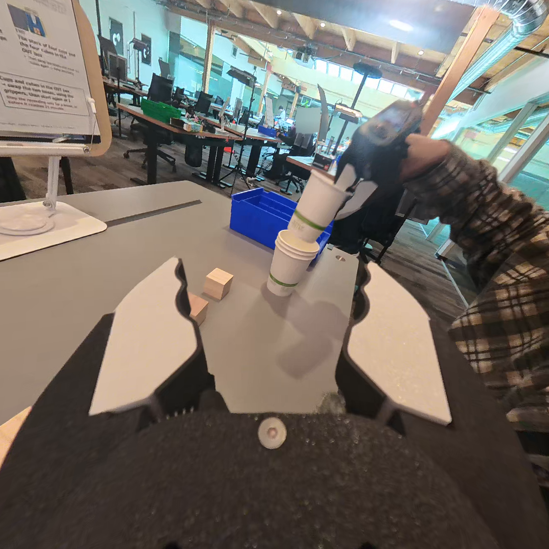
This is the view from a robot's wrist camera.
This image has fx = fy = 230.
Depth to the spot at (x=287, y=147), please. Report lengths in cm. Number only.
478.7
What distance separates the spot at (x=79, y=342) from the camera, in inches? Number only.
11.9
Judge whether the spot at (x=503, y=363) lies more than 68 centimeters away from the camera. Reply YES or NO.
NO.
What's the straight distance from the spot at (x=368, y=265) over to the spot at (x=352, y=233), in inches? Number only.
91.2
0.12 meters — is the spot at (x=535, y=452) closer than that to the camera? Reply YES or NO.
NO.
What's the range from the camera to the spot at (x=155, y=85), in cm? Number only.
370.4
